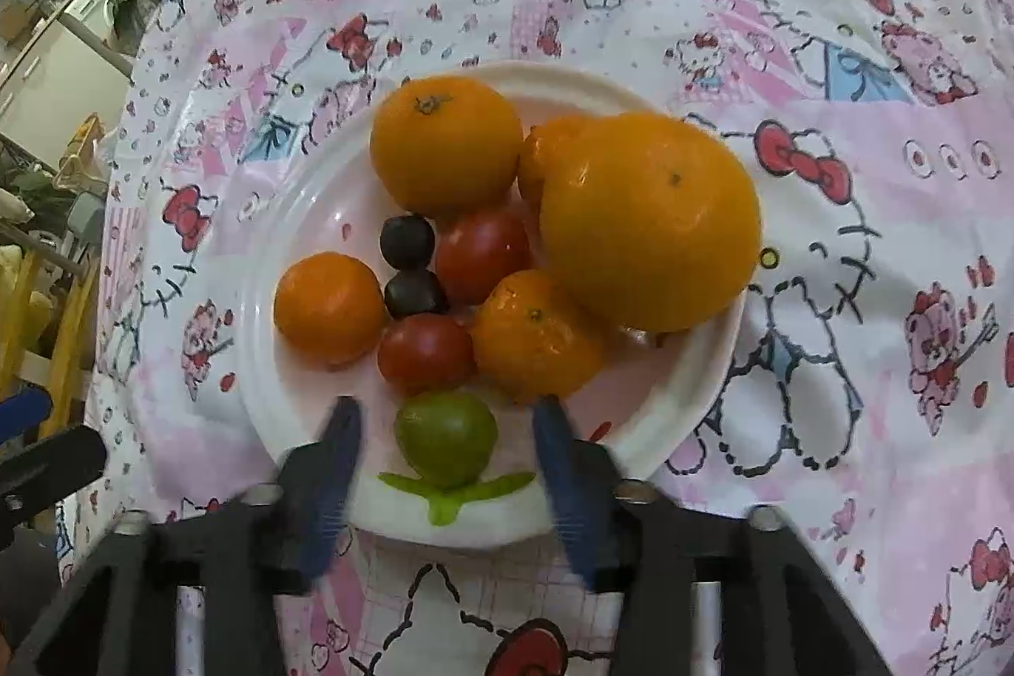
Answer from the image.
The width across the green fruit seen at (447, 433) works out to 3.1 cm.
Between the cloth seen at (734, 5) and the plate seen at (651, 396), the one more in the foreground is the plate.
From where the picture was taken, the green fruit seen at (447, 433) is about 13.1 cm away.
